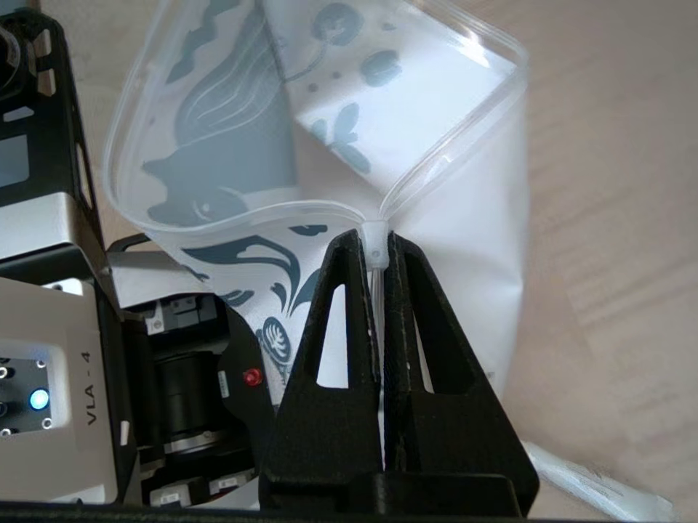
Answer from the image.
1. How far is the spot at (88, 36) from me, looking through this camera?
a. 1275mm b. 824mm
a.
2. The spot at (603, 22): how much farther than the spot at (602, 354)?
a. 38mm b. 74mm
a.
3. Where along the depth axis is the spot at (620, 189), counting from the camera?
a. 119mm b. 224mm
b.
4. Now find how far the spot at (675, 258) is from the spot at (77, 22).
a. 1571mm b. 1018mm c. 2424mm d. 660mm
a.
